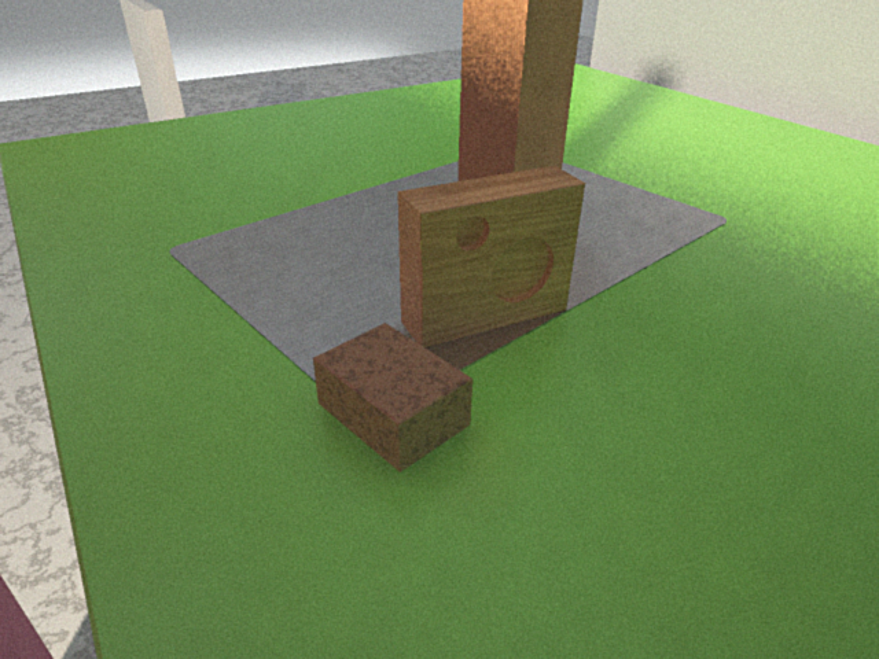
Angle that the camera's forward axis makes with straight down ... 56 deg
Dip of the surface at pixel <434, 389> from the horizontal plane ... 1 deg
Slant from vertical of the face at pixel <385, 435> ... 0 deg
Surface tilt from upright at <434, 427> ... 0 deg
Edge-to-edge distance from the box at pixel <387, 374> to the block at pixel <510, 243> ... 2.5 cm
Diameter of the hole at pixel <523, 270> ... 4.1 cm
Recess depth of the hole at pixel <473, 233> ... 0.6 cm
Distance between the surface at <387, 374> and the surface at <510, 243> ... 10.5 cm
